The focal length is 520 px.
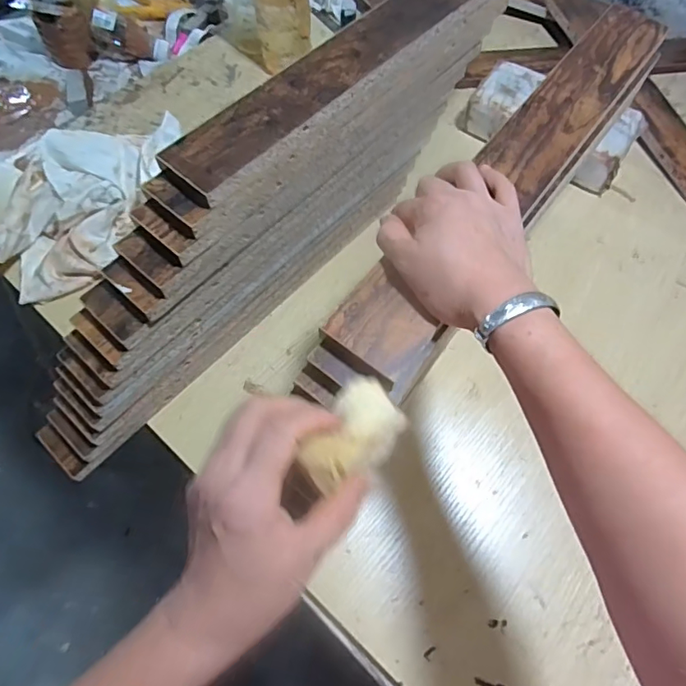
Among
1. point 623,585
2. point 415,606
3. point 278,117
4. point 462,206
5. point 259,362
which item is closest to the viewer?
point 623,585

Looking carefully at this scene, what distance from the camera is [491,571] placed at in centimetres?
47.6

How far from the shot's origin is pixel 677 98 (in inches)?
28.93

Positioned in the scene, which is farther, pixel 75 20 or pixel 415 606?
pixel 75 20

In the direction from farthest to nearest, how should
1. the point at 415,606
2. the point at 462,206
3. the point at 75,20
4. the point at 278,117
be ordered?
1. the point at 75,20
2. the point at 415,606
3. the point at 278,117
4. the point at 462,206

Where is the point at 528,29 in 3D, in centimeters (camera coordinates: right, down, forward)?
(30.5, -51.4, 80.5)

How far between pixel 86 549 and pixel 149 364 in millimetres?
1024

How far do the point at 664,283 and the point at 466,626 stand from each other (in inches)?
17.38

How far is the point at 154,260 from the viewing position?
400 mm

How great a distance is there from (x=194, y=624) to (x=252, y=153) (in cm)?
31.1

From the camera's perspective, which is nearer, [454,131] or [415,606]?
[415,606]

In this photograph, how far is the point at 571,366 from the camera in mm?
262

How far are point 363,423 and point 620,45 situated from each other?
44.0 centimetres

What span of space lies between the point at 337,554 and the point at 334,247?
32.4cm

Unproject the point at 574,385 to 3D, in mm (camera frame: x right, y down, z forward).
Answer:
(115, 21, 256)

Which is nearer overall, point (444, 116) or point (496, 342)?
point (496, 342)

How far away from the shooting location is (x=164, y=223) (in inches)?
15.57

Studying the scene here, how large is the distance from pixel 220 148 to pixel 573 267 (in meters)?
0.433

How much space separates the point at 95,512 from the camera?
1298mm

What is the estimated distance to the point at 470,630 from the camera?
0.460 metres

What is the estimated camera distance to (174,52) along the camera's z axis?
768 mm

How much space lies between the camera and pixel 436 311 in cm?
32.1

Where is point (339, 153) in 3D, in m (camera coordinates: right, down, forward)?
(-0.003, -0.178, 0.471)
